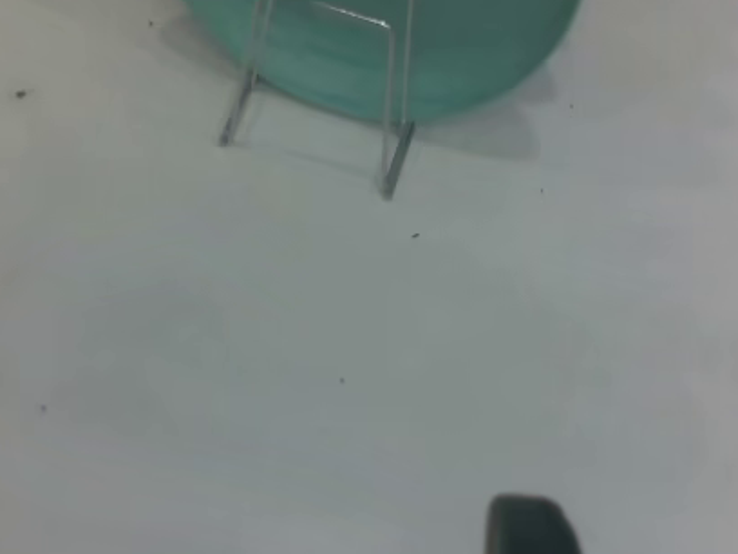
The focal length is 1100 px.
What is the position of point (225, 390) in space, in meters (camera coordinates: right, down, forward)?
(-0.061, 0.049, 0.467)

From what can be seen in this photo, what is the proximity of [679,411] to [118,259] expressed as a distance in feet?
0.846

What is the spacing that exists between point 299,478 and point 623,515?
135mm

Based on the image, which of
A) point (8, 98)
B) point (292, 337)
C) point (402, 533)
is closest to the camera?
point (402, 533)

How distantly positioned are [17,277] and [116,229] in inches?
1.98

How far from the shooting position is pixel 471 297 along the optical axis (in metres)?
0.510

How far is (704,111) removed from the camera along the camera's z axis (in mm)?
592

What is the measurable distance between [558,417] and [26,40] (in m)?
0.322

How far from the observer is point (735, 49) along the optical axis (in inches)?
24.38

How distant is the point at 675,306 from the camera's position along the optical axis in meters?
0.523

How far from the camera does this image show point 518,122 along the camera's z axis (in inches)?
22.48

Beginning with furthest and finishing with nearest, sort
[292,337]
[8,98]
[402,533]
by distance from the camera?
[8,98] > [292,337] > [402,533]

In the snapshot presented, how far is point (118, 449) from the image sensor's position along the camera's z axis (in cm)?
44.5

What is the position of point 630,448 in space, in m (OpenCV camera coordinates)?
(0.112, 0.074, 0.480)

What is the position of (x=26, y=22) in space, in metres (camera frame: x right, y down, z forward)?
(-0.176, -0.131, 0.561)

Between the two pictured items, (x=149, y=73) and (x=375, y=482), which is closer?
(x=375, y=482)

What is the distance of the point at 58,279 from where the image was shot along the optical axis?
19.05 inches

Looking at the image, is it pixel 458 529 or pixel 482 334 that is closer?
pixel 458 529

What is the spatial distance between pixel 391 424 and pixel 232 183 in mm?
143

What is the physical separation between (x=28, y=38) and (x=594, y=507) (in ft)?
1.169

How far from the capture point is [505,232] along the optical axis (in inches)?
20.97

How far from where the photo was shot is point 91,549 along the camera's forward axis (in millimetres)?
423

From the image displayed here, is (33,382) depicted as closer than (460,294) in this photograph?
Yes
